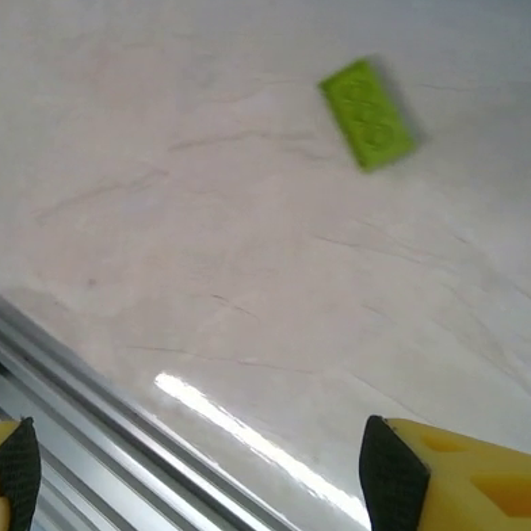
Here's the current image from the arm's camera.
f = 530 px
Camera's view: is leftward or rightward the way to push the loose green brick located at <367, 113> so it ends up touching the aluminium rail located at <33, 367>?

Leftward

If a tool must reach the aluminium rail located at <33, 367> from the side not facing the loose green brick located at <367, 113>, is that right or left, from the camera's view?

Left

